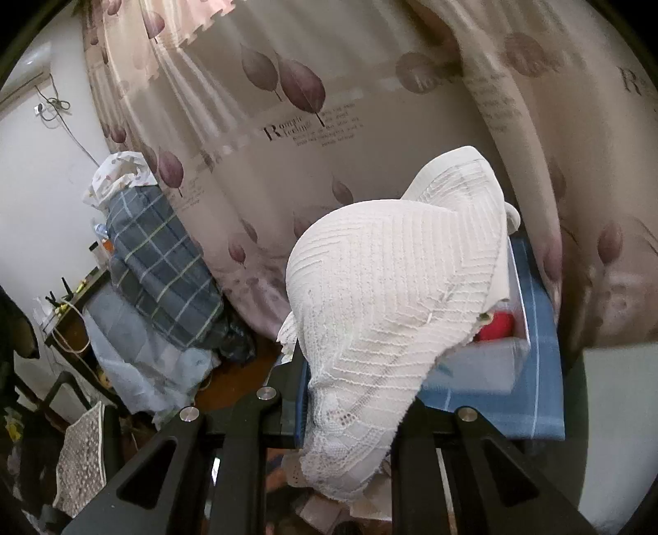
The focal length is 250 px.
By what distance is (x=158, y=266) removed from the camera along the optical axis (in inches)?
34.88

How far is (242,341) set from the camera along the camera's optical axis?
109.3 cm

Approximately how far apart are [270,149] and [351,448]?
0.623m

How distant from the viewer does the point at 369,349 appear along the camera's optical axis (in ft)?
0.228

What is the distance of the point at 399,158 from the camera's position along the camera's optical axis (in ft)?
1.494

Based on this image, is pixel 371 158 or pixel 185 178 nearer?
pixel 371 158

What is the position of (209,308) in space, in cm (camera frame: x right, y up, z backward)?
(-49.3, -11.3, -96.9)

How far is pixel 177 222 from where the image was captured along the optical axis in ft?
3.106

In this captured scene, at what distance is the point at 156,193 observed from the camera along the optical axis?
861 millimetres

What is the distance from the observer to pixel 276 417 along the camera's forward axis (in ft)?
0.240

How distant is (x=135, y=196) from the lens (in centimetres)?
82.5

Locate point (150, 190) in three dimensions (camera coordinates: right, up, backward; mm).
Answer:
(-770, 391, -843)

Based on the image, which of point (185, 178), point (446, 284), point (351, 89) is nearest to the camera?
point (446, 284)

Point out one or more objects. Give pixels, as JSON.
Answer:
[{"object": "white lace underwear", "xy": [391, 301]}]

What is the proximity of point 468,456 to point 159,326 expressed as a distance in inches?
47.18

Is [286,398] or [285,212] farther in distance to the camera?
[285,212]

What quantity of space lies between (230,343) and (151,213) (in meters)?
0.675

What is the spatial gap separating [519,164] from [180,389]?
140.1 centimetres
